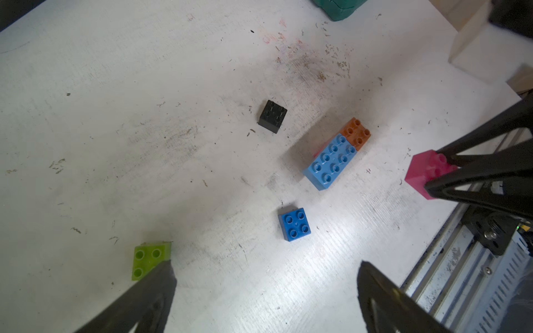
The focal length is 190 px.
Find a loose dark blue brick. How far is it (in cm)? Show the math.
Location: (294, 225)
Edges: (281, 229), (307, 221)
Size in the image = √((307 − 281)² + (229 − 221)²) = 27 px
Physical size ≈ 3.4 cm
Depth = focal length × physical size / size in the image = 190 × 3.4 / 27 = 23.9 cm
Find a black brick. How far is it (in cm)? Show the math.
Location: (273, 116)
Edges: (266, 128), (278, 104)
Size in the image = √((278 − 266)² + (128 − 104)²) = 27 px
Physical size ≈ 3.6 cm
Depth = focal length × physical size / size in the image = 190 × 3.6 / 27 = 25.3 cm
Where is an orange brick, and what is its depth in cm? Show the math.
Location: (355, 133)
Edges: (346, 123), (365, 142)
Size in the image = √((365 − 346)² + (142 − 123)²) = 27 px
Physical size ≈ 3.2 cm
Depth = focal length × physical size / size in the image = 190 × 3.2 / 27 = 22.5 cm
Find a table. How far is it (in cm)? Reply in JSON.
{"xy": [115, 129], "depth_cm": 24.0}
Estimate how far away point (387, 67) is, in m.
0.35
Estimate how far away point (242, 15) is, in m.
0.32
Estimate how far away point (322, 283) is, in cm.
24.0
